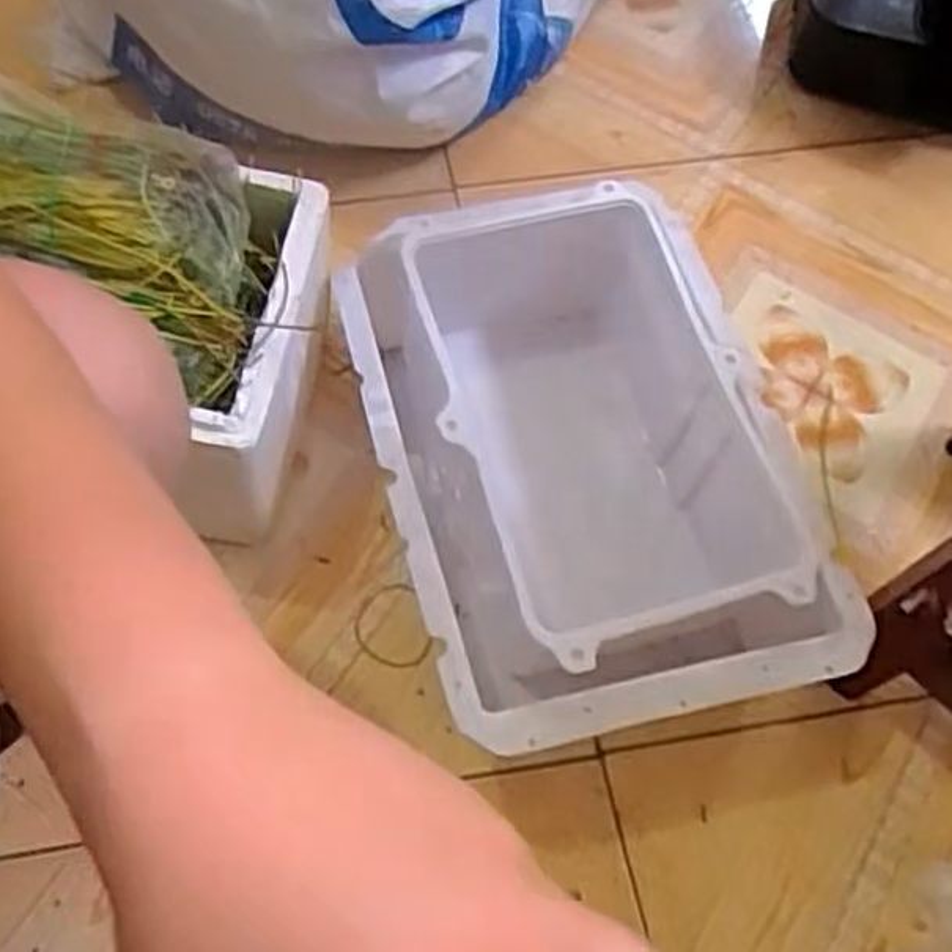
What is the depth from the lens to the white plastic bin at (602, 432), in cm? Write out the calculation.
Edge pixels: (525, 196), (674, 715)
Real span across the line of sight ≈ 38.7 cm
Apparent span = sqrt((674 - 525)^2 + (715 - 196)^2) = 540 px
Focal length ≈ 1080 px
Distance from the camera = focal length * real span / apparent span = 1080 * 38.7 / 540 = 77.4 cm
